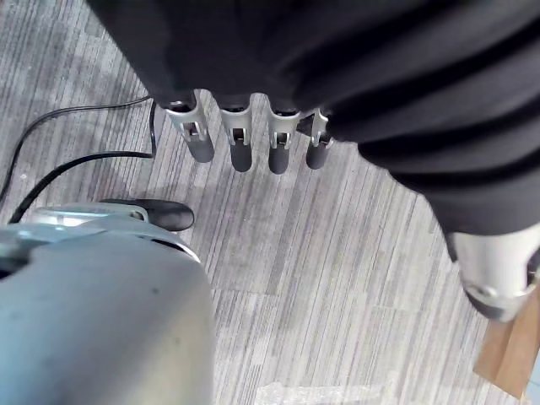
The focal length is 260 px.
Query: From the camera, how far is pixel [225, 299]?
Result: 64.6 centimetres.
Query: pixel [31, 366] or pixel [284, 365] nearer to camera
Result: Pixel [31, 366].
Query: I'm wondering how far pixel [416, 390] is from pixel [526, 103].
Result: 128.3 centimetres.
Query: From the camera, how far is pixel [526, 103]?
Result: 5.1 centimetres.
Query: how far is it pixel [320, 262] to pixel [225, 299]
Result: 27.6 centimetres.
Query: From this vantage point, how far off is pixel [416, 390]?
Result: 101.2 centimetres.
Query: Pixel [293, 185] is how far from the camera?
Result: 67.1 centimetres.
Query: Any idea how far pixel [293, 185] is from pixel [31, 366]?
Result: 61.9 centimetres.
